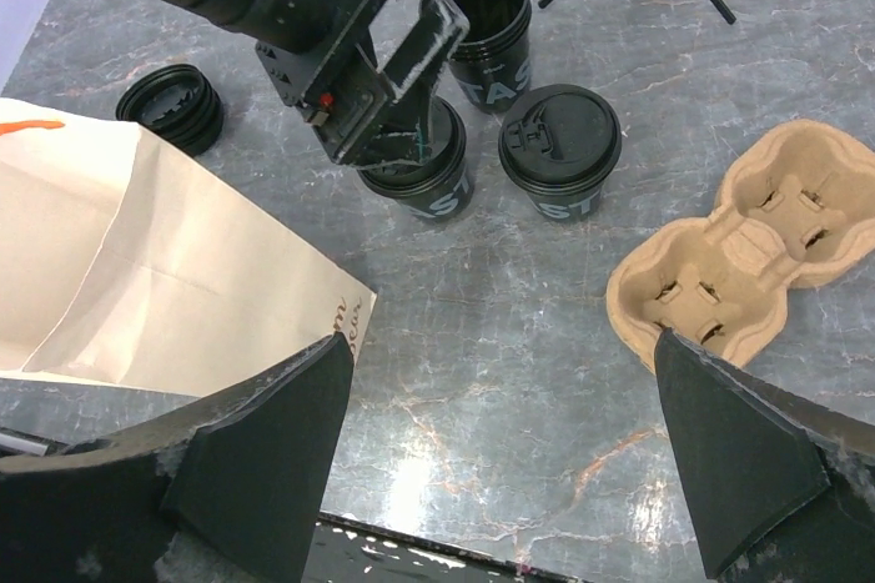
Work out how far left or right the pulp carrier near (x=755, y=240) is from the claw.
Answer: 0.171 meters to the right
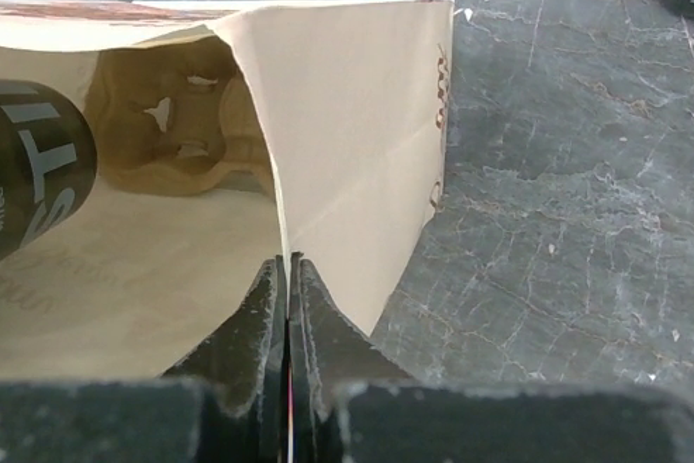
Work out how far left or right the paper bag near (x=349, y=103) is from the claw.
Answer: 0.016 meters to the right
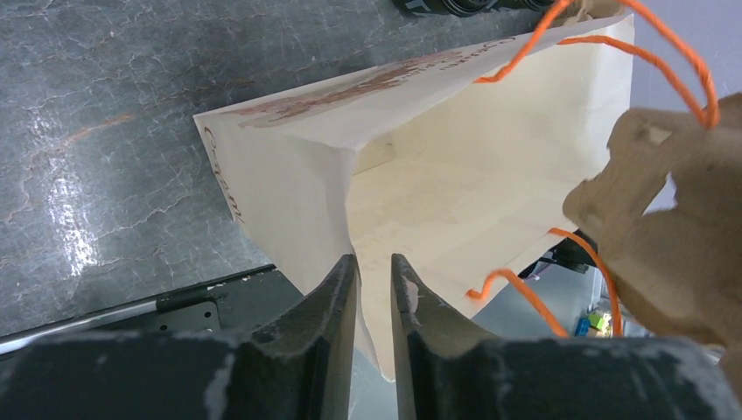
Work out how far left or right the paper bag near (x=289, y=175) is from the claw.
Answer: 0.037 meters to the left
